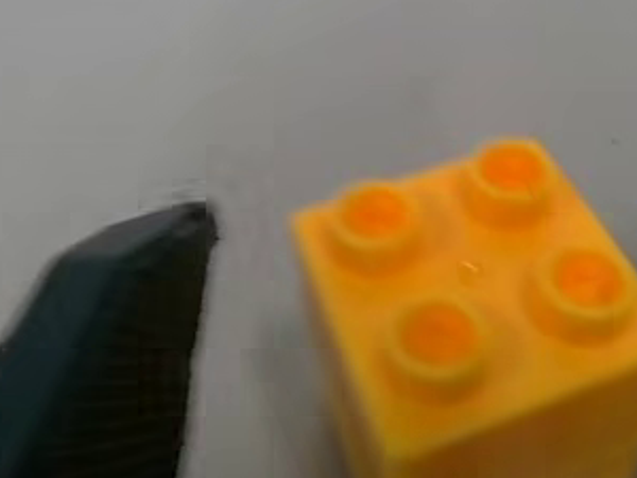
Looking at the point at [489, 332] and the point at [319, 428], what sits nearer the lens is the point at [489, 332].
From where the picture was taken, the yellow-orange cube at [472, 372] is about 8.1 cm away.
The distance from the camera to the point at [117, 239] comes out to 8.8 cm.
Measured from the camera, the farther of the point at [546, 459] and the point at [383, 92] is the point at [383, 92].
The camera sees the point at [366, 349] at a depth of 8.6 cm.
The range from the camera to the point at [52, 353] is 6.8 cm.
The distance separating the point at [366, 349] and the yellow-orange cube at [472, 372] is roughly 1.1 cm.
